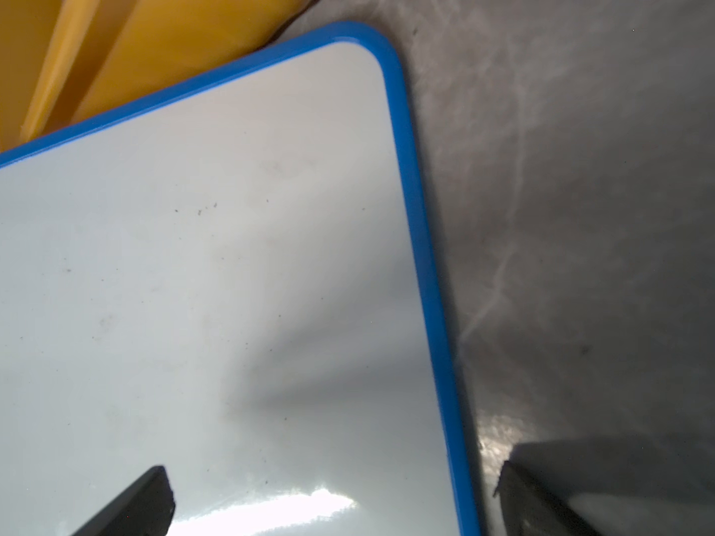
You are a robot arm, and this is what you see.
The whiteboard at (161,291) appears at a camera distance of 13.5 cm.
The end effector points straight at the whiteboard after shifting 7.1 cm to the left and 2.9 cm up.
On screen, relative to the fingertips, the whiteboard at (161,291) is higher.
